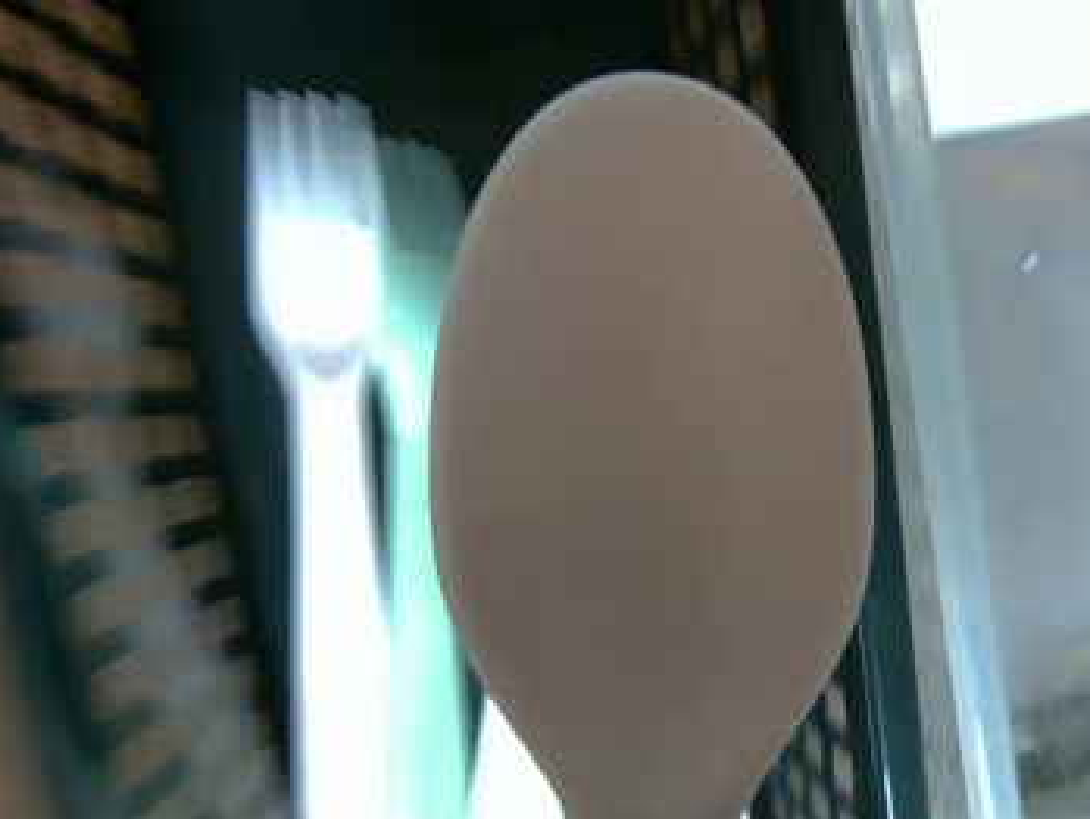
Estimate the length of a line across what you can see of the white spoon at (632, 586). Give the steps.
Physical size ≈ 3.3 cm
Edges: (445, 586), (863, 586)
Size in pixels = 863 - 445 = 418 px
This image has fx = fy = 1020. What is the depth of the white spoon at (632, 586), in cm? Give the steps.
Distance from the camera = focal length · physical size / size in pixels = 1020 · 3.3 / 418 = 8.1 cm
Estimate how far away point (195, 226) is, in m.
0.204
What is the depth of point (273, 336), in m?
0.209
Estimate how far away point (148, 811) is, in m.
0.159
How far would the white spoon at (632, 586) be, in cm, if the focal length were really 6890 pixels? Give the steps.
Distance from the camera = focal length · physical size / size in pixels = 6890 · 3.3 / 418 = 54.4 cm
